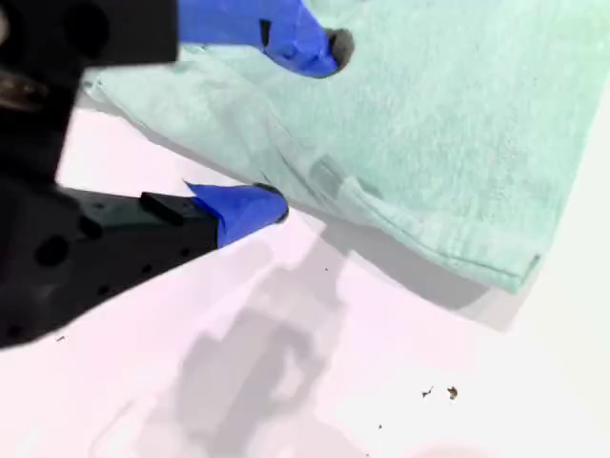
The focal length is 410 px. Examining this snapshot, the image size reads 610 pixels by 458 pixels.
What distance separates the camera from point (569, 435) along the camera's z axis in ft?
0.345

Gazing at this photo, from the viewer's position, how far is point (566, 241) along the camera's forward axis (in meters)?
0.121

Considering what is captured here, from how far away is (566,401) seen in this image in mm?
108

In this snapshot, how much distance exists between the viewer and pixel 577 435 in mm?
104

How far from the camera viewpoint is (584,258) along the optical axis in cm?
11.8

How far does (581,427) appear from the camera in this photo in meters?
0.105
